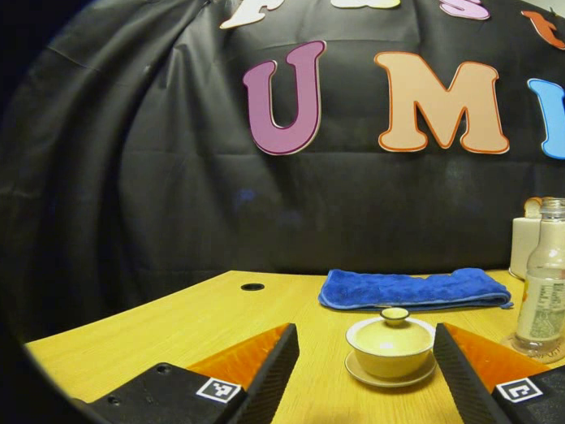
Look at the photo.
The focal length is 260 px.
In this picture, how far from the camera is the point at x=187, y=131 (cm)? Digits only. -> 69.9
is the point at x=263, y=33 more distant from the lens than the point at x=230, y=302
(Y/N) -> Y
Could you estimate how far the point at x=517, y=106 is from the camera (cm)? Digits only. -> 40.7
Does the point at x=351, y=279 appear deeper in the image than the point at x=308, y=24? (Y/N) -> N
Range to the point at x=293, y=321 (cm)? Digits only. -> 36.7
